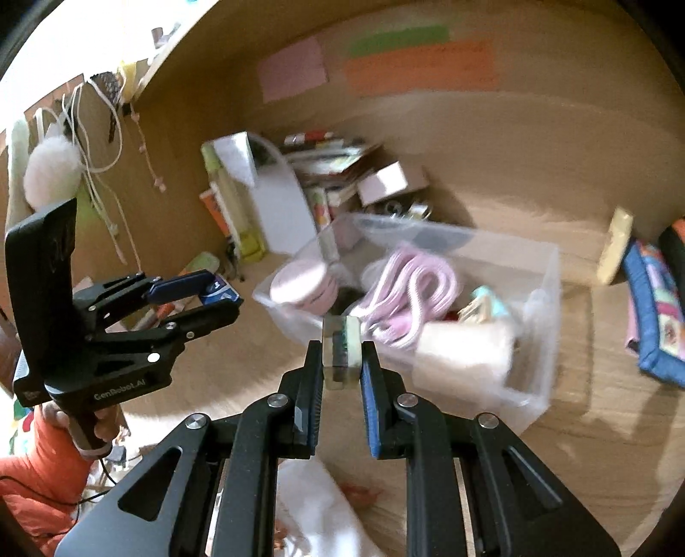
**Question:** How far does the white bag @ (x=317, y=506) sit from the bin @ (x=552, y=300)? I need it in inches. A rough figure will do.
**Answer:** Approx. 9 inches.

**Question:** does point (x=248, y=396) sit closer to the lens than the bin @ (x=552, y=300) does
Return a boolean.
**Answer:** False

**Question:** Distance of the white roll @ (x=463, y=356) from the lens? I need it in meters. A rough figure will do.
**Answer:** Approx. 0.16 meters.

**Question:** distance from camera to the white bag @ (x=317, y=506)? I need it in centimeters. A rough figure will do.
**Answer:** Approx. 12 centimeters.

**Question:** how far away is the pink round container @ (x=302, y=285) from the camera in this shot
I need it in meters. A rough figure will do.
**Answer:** Approx. 0.23 meters.

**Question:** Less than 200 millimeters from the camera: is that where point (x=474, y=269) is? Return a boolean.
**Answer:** False

